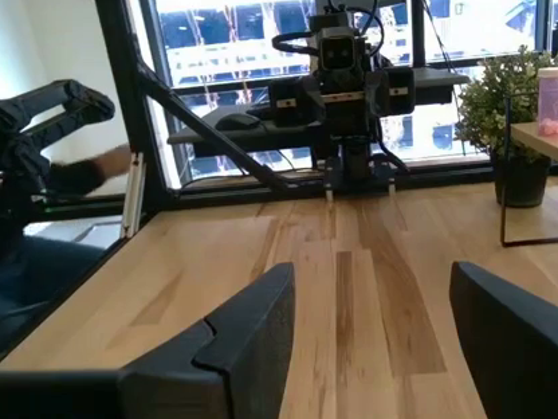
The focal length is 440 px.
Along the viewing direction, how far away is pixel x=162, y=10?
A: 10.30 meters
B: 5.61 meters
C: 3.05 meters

C

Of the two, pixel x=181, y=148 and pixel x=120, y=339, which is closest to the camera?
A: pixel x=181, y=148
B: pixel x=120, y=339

B

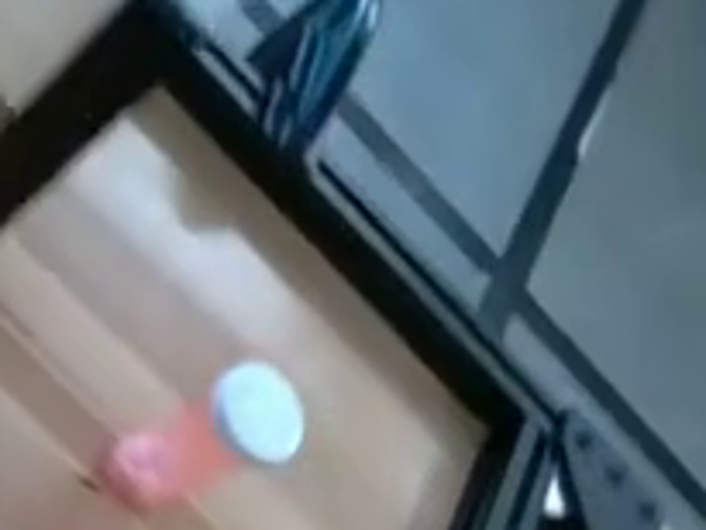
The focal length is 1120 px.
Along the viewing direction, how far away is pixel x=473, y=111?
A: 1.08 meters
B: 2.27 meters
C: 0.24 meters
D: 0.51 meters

B

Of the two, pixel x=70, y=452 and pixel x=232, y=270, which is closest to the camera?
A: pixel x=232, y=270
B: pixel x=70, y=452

B

